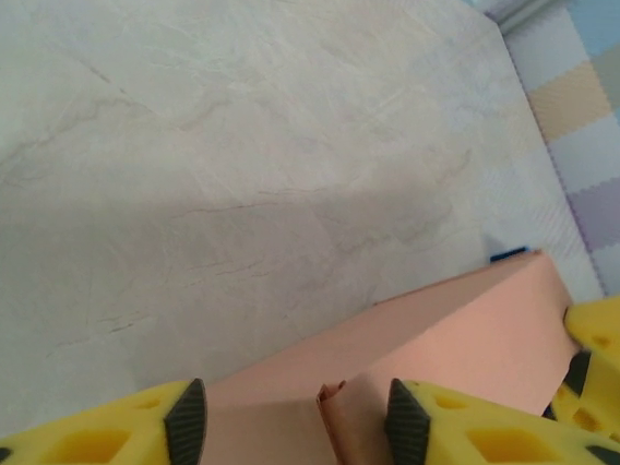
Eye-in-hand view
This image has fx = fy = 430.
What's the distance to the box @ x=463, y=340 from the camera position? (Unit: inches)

4.9 in

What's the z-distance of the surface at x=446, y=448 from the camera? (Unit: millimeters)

64 mm

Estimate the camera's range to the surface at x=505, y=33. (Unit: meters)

0.697 m

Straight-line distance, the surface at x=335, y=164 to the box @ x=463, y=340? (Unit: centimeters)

17.8 cm

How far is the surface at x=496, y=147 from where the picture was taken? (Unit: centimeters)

48.4 cm

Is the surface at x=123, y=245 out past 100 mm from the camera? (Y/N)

Y

